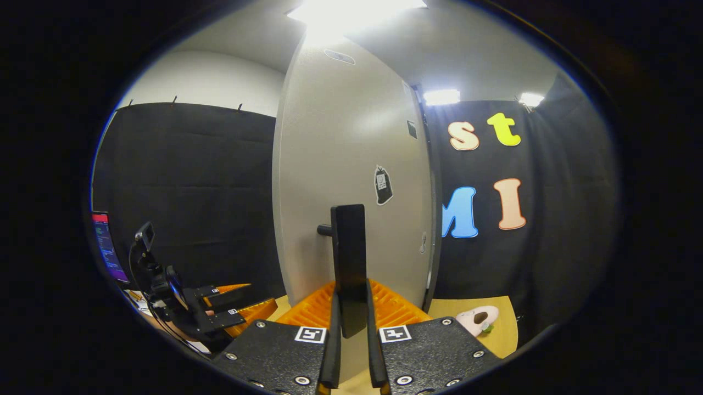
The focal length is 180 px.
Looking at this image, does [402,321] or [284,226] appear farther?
[284,226]

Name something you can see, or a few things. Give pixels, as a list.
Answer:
- small pale toy (478, 319)

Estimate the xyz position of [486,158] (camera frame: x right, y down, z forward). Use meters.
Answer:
(0.713, -0.259, 0.715)

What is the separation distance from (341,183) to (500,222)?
3.011 feet

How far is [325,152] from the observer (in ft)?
0.474

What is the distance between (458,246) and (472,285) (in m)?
0.275

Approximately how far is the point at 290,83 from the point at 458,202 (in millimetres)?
891

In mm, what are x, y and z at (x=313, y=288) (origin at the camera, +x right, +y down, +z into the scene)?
(-32, 81, 127)

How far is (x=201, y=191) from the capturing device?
486mm

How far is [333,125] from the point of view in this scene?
0.151 m

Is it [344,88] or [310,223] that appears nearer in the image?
[310,223]

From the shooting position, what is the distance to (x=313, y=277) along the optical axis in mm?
129

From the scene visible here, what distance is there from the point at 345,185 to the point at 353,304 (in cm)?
11.9

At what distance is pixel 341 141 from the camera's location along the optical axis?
158 mm

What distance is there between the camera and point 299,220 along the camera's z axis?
0.125m

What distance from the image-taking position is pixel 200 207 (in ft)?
1.592

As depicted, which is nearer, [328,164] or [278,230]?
[278,230]

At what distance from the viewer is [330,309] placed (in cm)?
9.9
